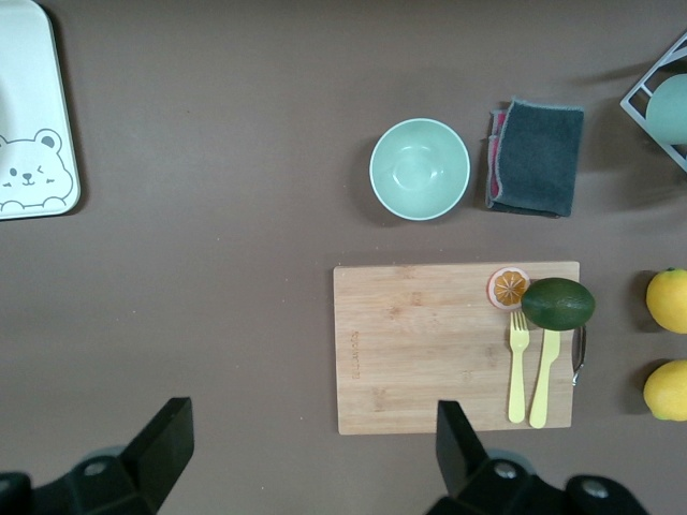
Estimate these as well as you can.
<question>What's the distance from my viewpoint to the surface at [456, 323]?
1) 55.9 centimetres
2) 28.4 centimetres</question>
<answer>1</answer>
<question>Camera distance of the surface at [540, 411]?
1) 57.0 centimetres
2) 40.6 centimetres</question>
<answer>1</answer>
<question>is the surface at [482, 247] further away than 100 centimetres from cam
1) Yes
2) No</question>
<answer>2</answer>
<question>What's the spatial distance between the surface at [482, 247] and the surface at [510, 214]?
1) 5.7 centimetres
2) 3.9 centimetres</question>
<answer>1</answer>
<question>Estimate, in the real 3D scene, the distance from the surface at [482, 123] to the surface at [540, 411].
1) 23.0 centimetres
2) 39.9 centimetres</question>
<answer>2</answer>
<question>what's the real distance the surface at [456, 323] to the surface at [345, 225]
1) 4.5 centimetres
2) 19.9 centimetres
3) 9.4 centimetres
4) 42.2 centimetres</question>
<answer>2</answer>
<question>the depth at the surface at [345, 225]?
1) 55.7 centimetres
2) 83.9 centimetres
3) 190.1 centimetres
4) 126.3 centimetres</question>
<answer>1</answer>
